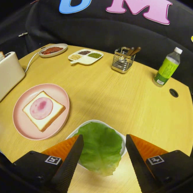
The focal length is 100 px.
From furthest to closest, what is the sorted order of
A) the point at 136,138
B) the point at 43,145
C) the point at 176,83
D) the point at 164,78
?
the point at 176,83, the point at 164,78, the point at 43,145, the point at 136,138

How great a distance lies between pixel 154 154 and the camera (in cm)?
7.0

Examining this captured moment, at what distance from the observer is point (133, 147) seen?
97 mm

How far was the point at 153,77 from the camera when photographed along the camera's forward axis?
15.66 inches

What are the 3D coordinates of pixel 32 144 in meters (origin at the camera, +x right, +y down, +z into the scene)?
(-0.192, 0.158, 0.200)

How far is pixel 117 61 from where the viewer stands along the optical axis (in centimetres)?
37.0

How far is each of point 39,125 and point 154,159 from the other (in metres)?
0.256

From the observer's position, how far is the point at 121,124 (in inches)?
9.94

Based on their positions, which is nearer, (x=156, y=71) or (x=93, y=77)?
(x=93, y=77)

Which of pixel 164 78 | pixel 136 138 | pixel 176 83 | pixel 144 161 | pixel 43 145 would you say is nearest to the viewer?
pixel 144 161

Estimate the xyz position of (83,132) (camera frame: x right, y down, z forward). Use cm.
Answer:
(-3.2, 10.0, 21.5)

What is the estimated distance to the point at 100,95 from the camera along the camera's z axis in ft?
1.043

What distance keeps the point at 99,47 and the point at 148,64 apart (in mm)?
346

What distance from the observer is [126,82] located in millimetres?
364

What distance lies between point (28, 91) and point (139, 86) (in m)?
0.415

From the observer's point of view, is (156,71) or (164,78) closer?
(164,78)

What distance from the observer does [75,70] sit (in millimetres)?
410

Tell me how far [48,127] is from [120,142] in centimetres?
19.0

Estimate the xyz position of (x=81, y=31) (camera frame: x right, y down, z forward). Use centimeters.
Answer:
(-11.7, -51.1, 51.5)

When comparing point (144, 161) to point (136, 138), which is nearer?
point (144, 161)

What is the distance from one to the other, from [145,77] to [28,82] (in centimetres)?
54.3

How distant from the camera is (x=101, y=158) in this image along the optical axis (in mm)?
171

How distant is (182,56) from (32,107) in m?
0.733
